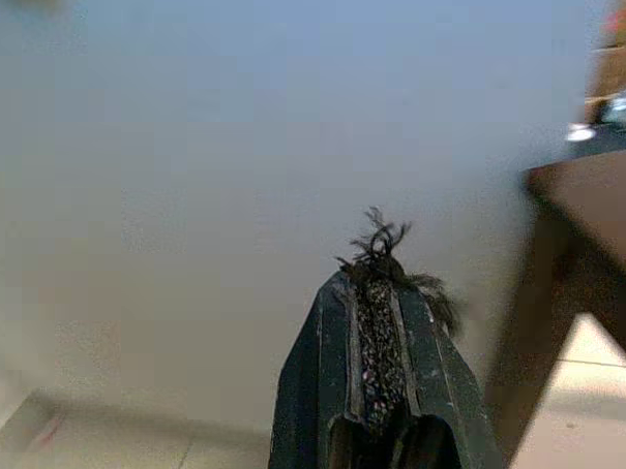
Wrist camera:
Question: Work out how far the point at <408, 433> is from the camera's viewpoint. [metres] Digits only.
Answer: 0.068

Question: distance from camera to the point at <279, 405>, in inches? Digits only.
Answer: 2.9

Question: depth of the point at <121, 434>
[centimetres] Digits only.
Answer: 82.7

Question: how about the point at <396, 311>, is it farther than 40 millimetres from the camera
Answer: yes

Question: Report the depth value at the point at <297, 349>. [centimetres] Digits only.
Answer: 8.2

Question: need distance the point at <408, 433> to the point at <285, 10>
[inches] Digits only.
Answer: 12.0

